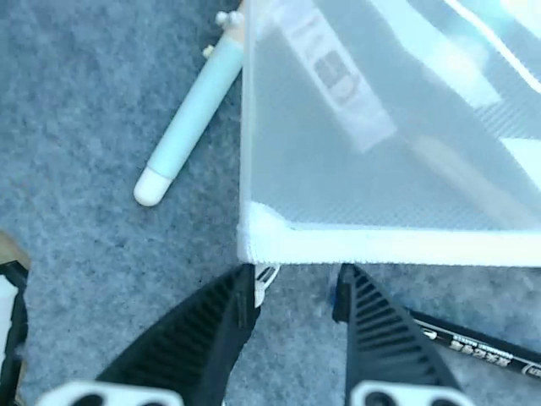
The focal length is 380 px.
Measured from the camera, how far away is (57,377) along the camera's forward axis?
6.65 inches

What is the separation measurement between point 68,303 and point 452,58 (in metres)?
0.188

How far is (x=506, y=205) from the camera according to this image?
152 millimetres

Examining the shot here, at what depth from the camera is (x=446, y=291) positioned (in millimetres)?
158

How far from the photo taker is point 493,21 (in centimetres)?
14.7

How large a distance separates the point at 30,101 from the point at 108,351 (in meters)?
0.110

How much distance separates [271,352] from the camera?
0.538 feet

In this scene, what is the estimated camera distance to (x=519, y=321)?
0.519 feet

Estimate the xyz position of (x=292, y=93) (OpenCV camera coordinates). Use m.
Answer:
(0.005, -0.042, 0.147)

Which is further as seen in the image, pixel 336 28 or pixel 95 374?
pixel 95 374

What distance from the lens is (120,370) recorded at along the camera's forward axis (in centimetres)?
8.0

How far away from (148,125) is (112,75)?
24 mm

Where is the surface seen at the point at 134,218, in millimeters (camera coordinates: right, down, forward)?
(-61, 6, 160)

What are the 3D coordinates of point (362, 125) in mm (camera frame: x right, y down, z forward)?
(32, -31, 150)

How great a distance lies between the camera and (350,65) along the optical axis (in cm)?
14.7

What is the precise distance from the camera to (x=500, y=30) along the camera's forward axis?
14.7 cm

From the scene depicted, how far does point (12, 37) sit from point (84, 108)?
0.137 ft

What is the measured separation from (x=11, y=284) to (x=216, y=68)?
0.411ft

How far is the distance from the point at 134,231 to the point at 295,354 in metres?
0.086
